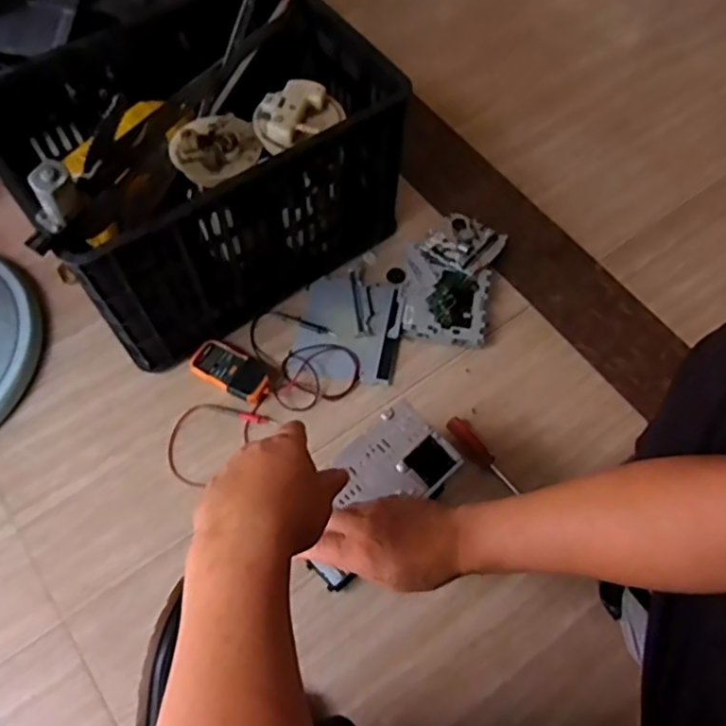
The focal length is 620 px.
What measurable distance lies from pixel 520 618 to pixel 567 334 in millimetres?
444

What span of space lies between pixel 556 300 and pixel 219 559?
0.822m

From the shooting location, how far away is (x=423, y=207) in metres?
1.102

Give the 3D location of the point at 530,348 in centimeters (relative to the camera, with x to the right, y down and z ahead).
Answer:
(26.1, -2.3, 95.7)

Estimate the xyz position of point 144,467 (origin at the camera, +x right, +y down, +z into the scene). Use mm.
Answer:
(-308, 148, 880)

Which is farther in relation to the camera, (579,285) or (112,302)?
(579,285)

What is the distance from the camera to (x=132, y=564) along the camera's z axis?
829 mm

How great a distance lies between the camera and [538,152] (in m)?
1.316

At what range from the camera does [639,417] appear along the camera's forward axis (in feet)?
2.994

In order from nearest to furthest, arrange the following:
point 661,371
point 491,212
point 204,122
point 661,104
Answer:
point 204,122
point 661,371
point 491,212
point 661,104

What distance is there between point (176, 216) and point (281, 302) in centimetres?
30.1

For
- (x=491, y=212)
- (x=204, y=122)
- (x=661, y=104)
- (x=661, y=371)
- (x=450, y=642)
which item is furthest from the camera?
(x=661, y=104)

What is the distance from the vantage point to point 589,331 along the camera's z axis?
0.985 m

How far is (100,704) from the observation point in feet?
2.426

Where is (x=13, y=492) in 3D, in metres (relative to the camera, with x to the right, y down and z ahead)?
(-0.485, 0.180, 0.871)

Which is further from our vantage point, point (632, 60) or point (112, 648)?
point (632, 60)

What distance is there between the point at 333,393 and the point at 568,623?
0.445m

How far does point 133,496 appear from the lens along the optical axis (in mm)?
864

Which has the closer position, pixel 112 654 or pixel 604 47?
pixel 112 654

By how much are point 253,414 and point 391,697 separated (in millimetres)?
419

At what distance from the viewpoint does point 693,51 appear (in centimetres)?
140.1

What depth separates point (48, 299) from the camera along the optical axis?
3.324ft

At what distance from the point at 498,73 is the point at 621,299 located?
0.620 m
